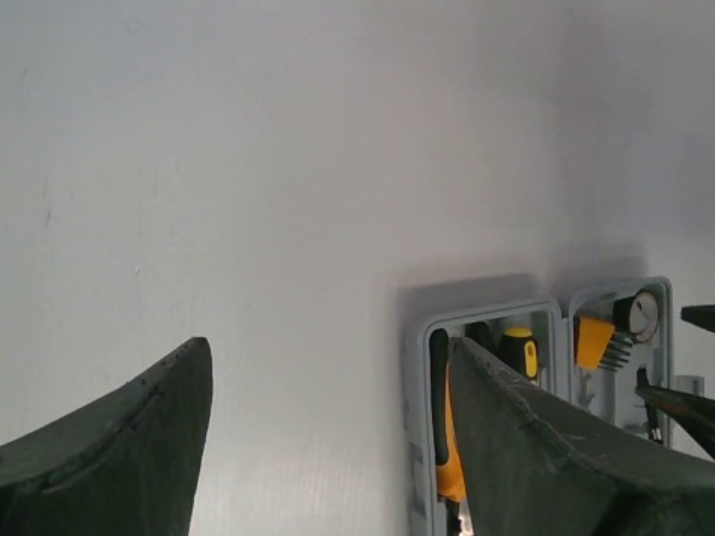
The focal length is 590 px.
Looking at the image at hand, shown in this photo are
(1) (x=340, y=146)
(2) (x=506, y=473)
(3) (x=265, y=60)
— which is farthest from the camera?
(1) (x=340, y=146)

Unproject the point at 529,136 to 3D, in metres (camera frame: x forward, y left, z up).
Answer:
(0.410, -0.118, 0.091)

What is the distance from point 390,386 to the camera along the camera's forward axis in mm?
358

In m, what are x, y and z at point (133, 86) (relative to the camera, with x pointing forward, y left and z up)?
(0.274, 0.106, 0.086)

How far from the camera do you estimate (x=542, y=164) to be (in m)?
0.418

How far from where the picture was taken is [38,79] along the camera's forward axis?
253 mm

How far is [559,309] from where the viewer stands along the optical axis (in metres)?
0.399

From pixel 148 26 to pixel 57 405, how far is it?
0.183 m

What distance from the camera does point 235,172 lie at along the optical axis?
11.89 inches

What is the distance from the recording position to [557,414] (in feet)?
0.306

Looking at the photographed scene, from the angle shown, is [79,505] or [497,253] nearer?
[79,505]

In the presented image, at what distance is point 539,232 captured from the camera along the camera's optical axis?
419mm

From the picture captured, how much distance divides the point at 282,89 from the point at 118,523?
0.265 meters

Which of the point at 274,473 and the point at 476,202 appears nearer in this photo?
the point at 274,473

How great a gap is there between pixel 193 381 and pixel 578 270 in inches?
14.72

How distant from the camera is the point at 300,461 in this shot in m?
0.328

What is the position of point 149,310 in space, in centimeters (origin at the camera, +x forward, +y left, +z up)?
(28.2, 10.2, -2.1)

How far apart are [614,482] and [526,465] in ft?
0.093

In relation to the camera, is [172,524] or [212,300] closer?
[172,524]

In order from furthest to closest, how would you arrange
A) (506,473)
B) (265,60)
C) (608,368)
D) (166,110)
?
1. (608,368)
2. (265,60)
3. (166,110)
4. (506,473)

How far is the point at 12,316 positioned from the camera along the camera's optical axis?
0.824ft

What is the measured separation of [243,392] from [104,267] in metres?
0.096

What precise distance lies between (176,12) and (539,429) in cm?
27.1
